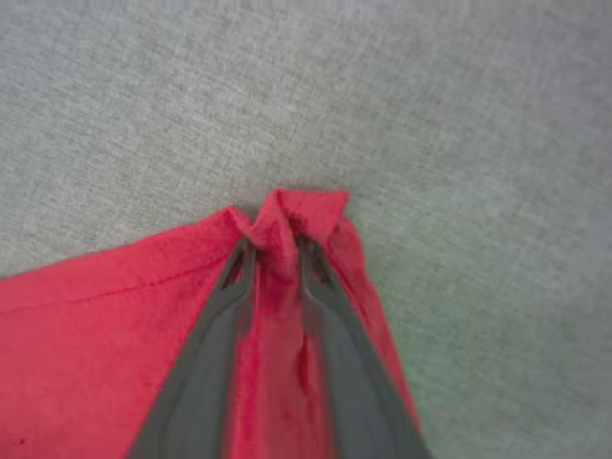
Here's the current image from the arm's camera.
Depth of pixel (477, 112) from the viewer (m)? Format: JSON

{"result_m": 0.095}

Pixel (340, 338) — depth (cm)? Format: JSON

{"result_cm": 6.5}

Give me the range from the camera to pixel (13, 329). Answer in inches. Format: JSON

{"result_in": 3.5}

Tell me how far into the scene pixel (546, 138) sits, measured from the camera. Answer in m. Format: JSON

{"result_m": 0.098}

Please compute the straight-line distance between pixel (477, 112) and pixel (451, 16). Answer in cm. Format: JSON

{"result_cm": 2.8}

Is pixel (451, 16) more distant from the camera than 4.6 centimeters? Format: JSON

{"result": true}

